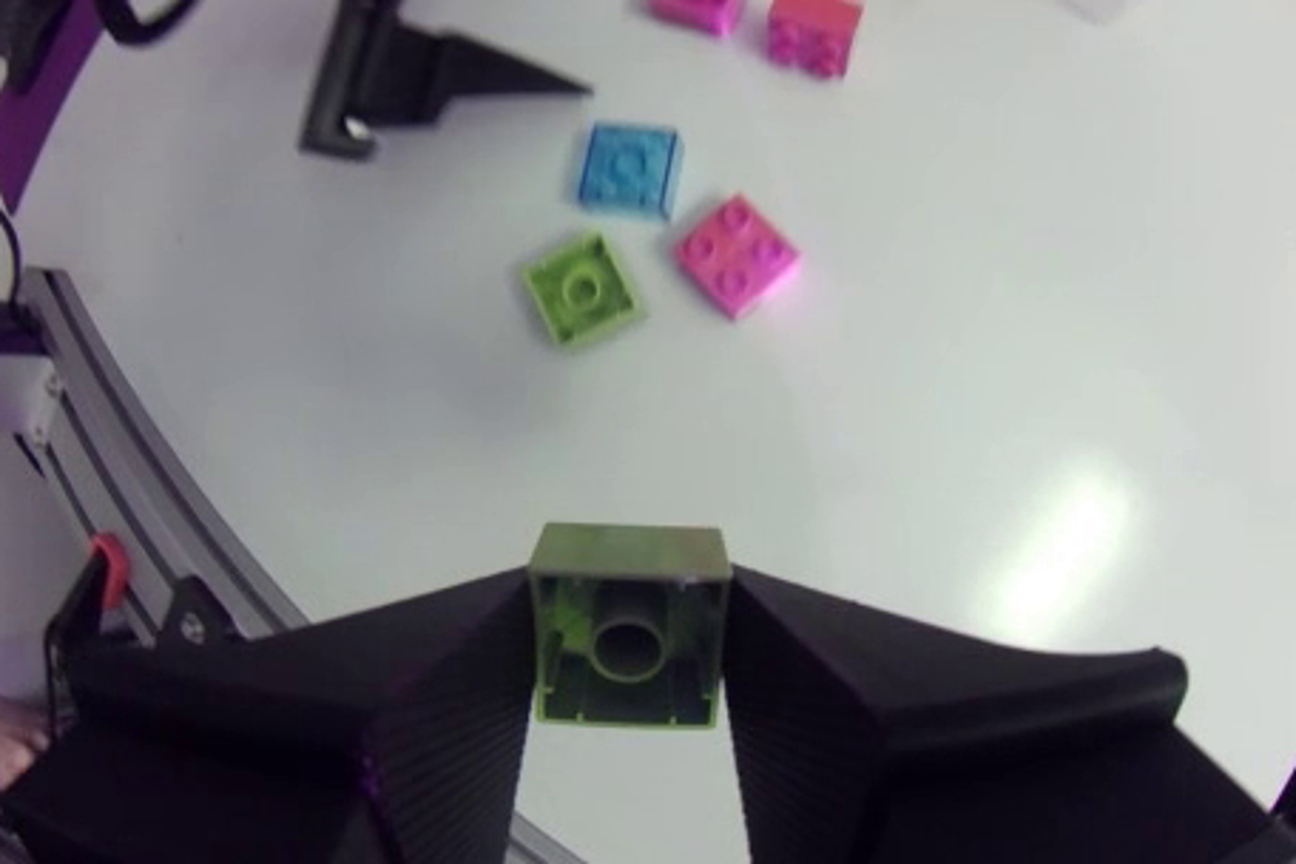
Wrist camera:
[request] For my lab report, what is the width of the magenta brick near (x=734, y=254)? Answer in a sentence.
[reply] The breadth of the magenta brick near (x=734, y=254) is about 3.3 cm.
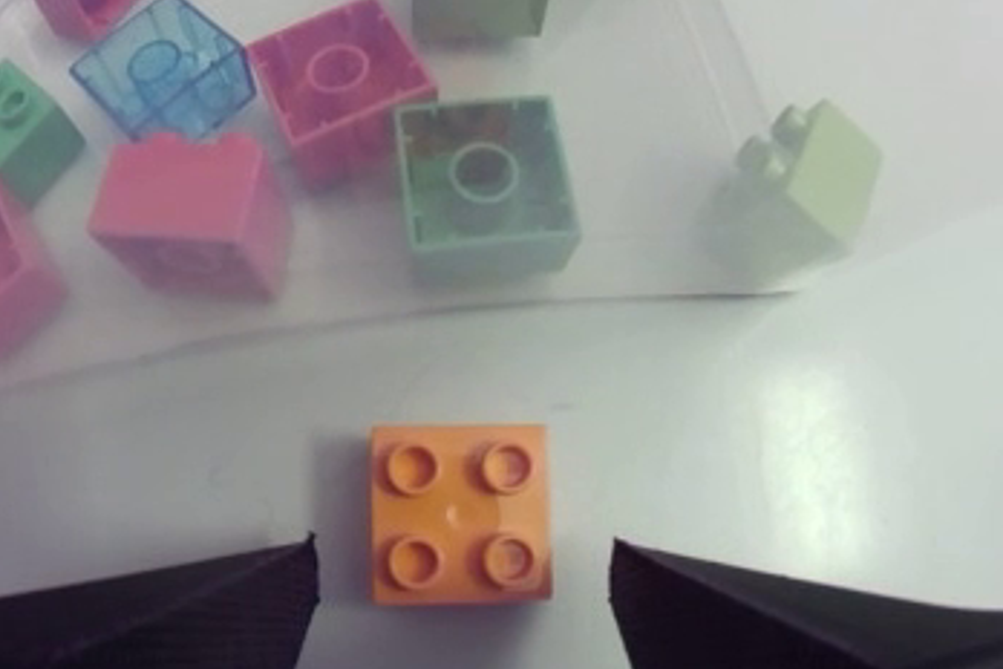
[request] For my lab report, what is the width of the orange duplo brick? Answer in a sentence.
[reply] The breadth of the orange duplo brick is about 3.0 cm.
